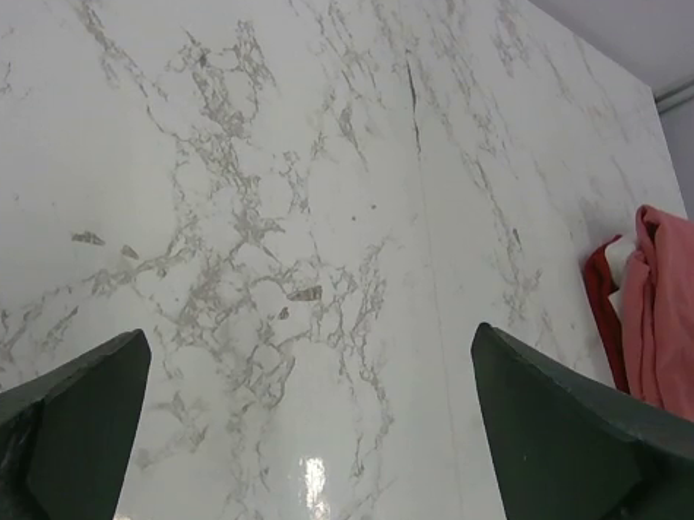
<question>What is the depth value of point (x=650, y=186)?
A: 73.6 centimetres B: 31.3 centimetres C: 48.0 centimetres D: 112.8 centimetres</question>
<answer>A</answer>
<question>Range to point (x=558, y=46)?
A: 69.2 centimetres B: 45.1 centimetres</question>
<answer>A</answer>
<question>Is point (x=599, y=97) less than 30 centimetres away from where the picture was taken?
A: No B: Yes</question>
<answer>A</answer>
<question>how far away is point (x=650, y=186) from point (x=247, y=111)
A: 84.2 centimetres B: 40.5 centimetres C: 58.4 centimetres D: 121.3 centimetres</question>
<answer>C</answer>
